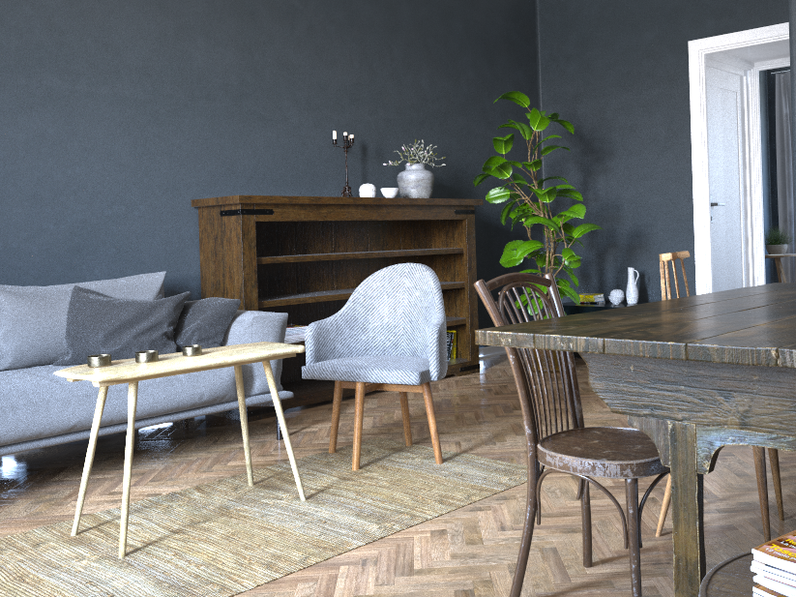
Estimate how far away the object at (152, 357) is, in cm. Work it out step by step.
Edge pixels: (87, 362), (201, 349)
Real size ≈ 37.8 cm
Size in the image = √((201 − 87)² + (362 − 349)²) = 115 px
Focal length ≈ 860 px
Depth = focal length × real size ÷ size in the image = 860 × 37.8 ÷ 115 = 282.7 cm
